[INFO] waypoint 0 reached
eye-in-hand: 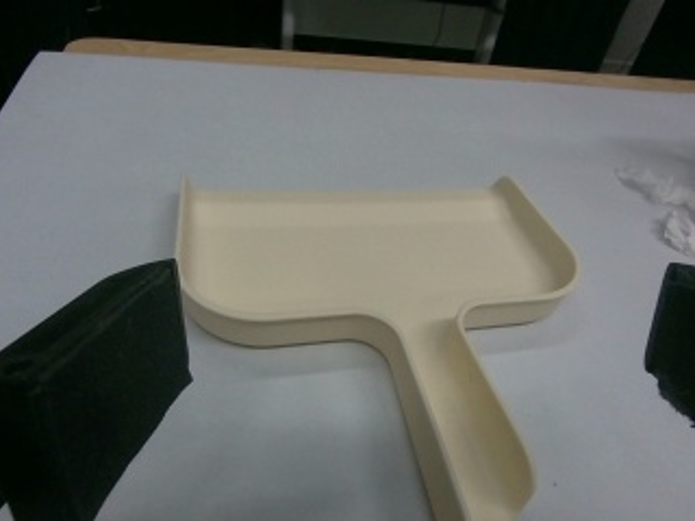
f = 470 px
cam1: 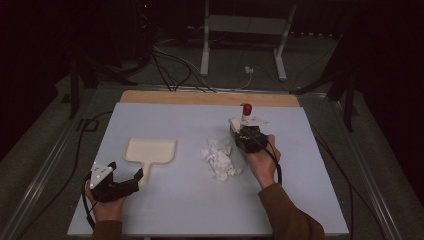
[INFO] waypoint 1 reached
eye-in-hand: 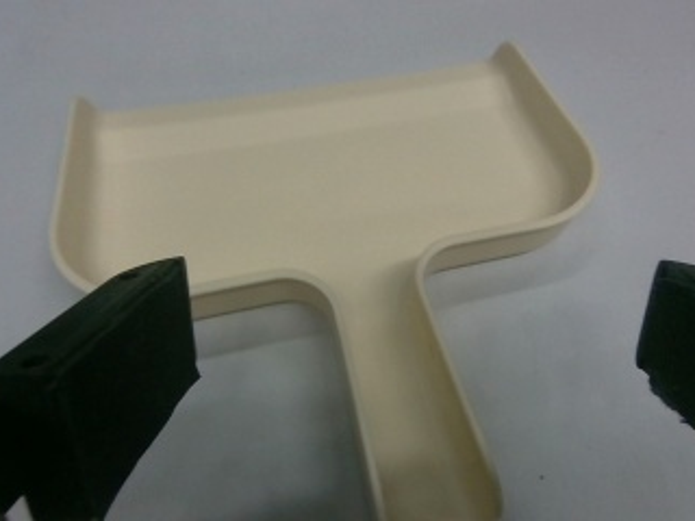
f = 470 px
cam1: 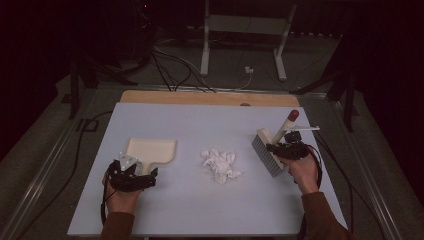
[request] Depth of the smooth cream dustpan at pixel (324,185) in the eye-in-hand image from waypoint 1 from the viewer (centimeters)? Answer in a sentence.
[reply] It's roughly 17.3 centimeters from the lens.
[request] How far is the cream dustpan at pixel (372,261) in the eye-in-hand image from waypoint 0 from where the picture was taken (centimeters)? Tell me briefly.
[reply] 21.8 centimeters from the camera.
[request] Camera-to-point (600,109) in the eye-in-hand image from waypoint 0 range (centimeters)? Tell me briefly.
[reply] 41.6 centimeters, roughly.
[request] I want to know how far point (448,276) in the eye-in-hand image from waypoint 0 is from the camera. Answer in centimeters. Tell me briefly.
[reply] Roughly 21.7 centimeters from the viewpoint.
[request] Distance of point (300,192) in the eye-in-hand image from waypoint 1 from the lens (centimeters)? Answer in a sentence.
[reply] That's 17.1 centimeters.
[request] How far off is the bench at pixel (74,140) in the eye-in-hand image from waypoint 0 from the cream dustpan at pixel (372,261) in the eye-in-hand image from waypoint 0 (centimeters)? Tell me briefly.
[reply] About 18.3 centimeters, straight-line.
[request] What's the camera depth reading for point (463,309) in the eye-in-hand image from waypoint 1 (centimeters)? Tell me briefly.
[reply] 14.6 centimeters or so.
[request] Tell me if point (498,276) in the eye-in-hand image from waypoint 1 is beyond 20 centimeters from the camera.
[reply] No.
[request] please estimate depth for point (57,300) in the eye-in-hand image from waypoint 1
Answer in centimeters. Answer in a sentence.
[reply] The depth is 15.1 centimeters.
